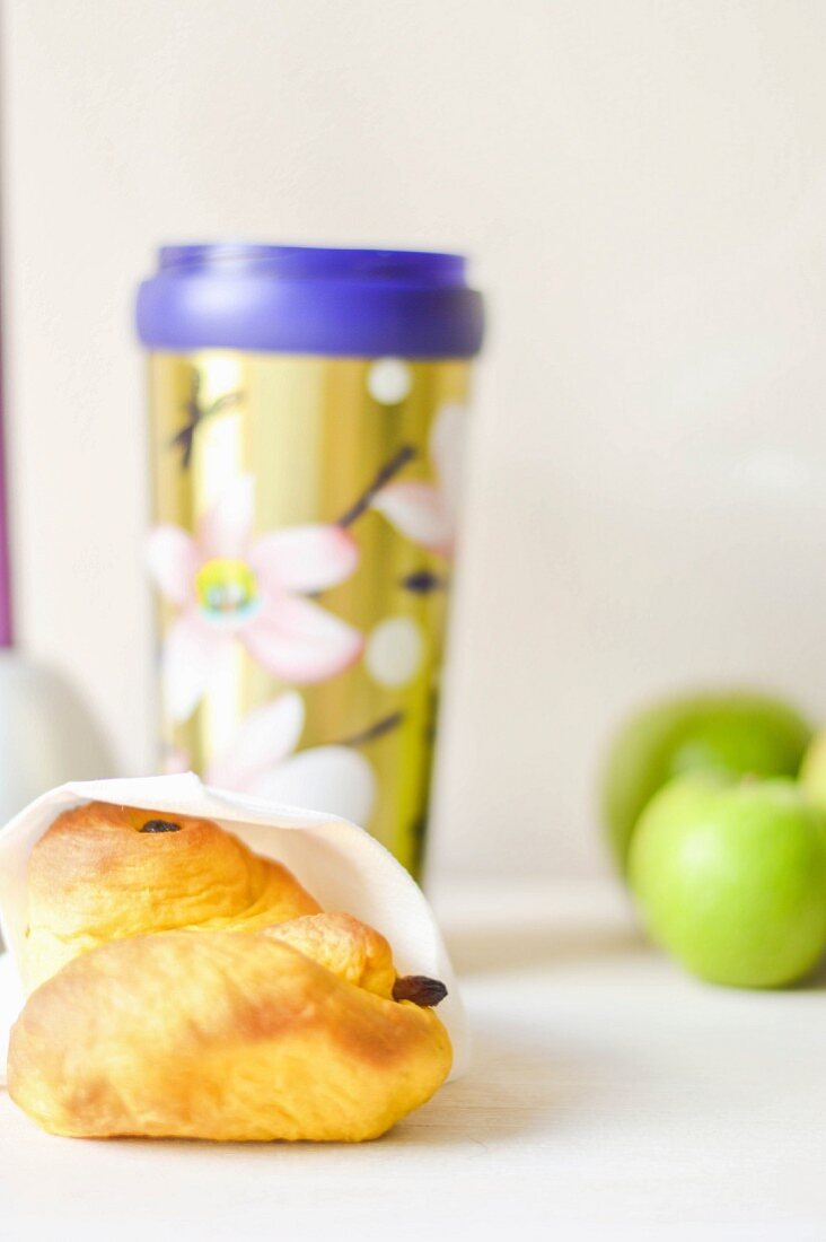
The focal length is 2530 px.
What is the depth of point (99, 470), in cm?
81.3
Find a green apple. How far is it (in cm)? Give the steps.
Pixel: (732, 878)
Edges: (678, 779), (792, 980)
Apparent size = sqrt((792 - 678)**2 + (980 - 779)**2) = 231 px
True size ~ 6.3 cm
Depth = focal length * true size / apparent size = 2530 * 6.3 / 231 = 69.0 cm
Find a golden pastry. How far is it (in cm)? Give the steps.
Pixel: (229, 1039)
Edges: (12, 1046), (441, 1028)
Apparent size = sqrt((441 - 12)**2 + (1046 - 1028)**2) = 429 px
True size ~ 9.4 cm
Depth = focal length * true size / apparent size = 2530 * 9.4 / 429 = 55.4 cm
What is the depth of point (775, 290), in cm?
80.4
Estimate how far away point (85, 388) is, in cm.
80.9
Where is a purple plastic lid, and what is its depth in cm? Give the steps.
Pixel: (310, 302)
Edges: (139, 295), (482, 309)
Apparent size = sqrt((482 - 139)**2 + (309 - 295)**2) = 343 px
True size ~ 9.2 cm
Depth = focal length * true size / apparent size = 2530 * 9.2 / 343 = 67.9 cm
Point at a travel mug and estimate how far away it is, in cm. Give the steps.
Pixel: (306, 517)
Edges: (300, 248), (310, 805)
Apparent size = sqrt((310 - 300)**2 + (805 - 248)**2) = 557 px
True size ~ 15.3 cm
Depth = focal length * true size / apparent size = 2530 * 15.3 / 557 = 69.5 cm
